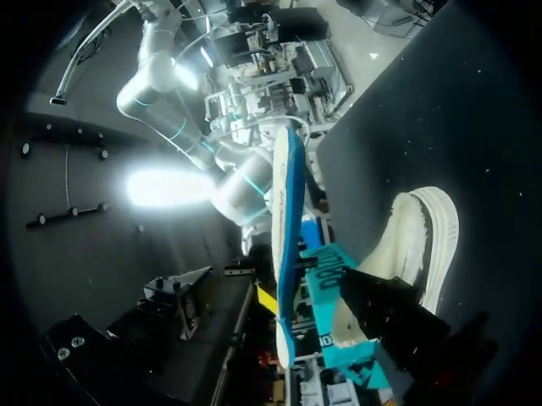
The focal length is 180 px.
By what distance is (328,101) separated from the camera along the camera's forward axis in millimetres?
1882

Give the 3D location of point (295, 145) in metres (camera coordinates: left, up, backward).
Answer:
(-0.010, 0.032, -0.088)

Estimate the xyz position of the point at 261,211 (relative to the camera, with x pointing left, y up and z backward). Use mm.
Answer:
(34, -5, -399)

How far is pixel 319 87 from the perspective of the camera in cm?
176.5

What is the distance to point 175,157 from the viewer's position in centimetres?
337.6

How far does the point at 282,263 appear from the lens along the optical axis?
0.338 ft

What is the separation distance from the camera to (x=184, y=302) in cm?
6.7

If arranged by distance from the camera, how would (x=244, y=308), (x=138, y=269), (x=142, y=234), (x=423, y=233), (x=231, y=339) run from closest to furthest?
1. (x=423, y=233)
2. (x=138, y=269)
3. (x=142, y=234)
4. (x=231, y=339)
5. (x=244, y=308)

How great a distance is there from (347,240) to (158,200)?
8.313ft

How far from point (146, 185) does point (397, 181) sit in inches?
101.71

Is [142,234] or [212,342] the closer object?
[142,234]

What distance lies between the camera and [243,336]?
3.339 metres

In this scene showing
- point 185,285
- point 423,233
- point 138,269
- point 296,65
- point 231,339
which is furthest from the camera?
point 231,339

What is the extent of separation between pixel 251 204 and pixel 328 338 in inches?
15.30

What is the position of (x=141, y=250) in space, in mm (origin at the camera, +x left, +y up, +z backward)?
(2135, -669, -2191)

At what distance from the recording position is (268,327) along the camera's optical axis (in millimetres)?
3662

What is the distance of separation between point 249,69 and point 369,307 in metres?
5.257

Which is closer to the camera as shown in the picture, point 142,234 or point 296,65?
point 296,65

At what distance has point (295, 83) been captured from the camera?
1885 millimetres

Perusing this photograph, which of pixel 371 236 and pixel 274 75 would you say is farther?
pixel 274 75

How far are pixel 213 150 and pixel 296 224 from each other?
24.34 inches

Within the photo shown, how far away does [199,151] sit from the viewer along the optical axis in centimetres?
60.9

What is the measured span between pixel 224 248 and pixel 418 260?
5656 millimetres
